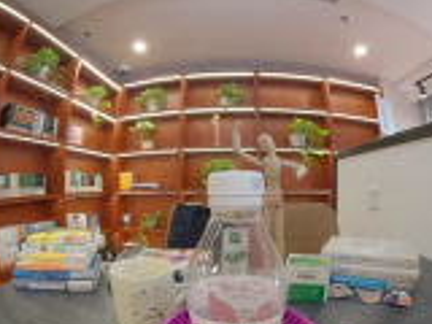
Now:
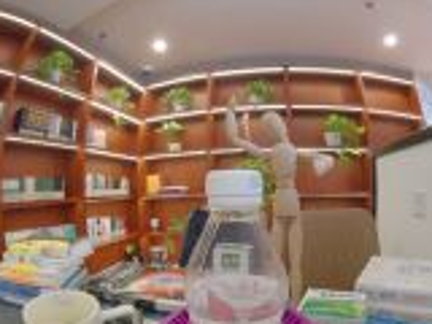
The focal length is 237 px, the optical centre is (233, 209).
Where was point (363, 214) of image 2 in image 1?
[325, 209]
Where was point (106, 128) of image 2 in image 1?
[83, 125]
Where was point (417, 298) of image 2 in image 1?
[366, 259]
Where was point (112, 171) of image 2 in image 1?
[87, 168]
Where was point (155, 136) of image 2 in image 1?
[128, 134]
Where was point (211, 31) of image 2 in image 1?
[191, 35]
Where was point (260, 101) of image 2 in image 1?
[230, 103]
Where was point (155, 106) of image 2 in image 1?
[129, 105]
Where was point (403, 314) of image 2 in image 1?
[358, 271]
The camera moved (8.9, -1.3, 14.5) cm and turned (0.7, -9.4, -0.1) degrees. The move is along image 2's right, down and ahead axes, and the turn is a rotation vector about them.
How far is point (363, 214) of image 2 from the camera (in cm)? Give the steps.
In image 1: (325, 209)
Lens distortion: too large to triangulate
Estimated depth: about 90.1 cm
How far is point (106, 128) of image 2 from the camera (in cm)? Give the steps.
In image 1: (83, 125)
Lens distortion: too large to triangulate
Estimated depth: about 207.7 cm
